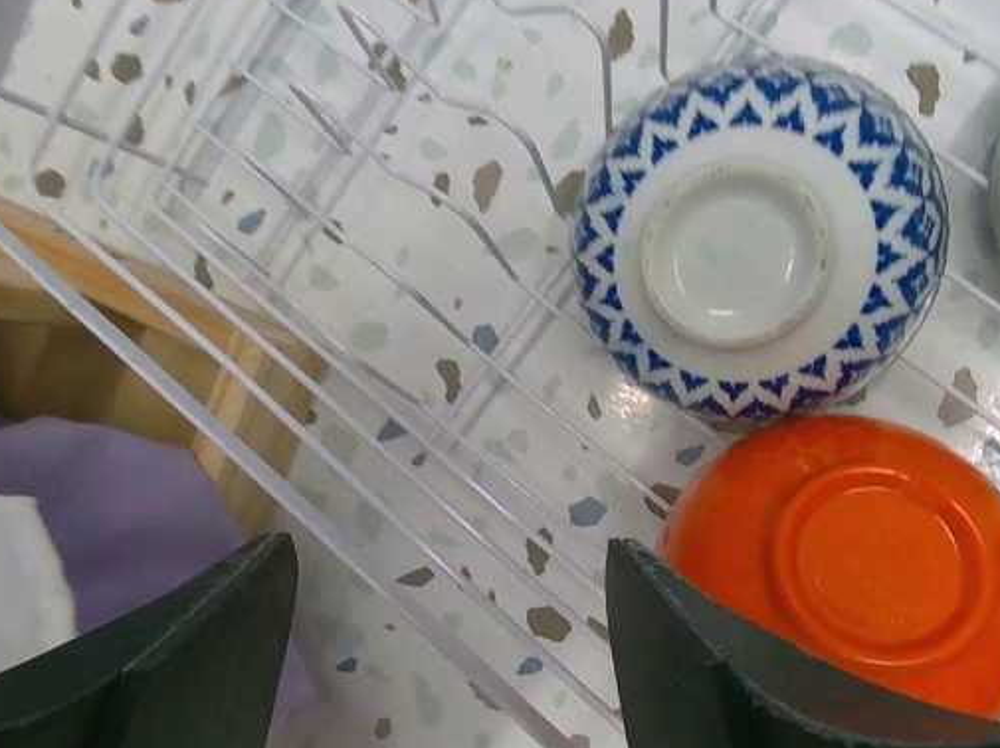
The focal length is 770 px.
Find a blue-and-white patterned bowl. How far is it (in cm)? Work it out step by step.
Position in the image: (763, 230)
Opposite edges: (574, 261), (948, 217)
Span in the image = √((948 - 574)² + (261 - 217)²) = 377 px
True span ≈ 10.6 cm
Depth = focal length · true span / span in the image = 770 · 10.6 / 377 = 21.6 cm
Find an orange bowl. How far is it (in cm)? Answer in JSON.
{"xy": [846, 535], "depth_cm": 19.7}
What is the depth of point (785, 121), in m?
0.203
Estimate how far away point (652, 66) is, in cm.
30.1
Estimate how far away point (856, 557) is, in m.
0.195
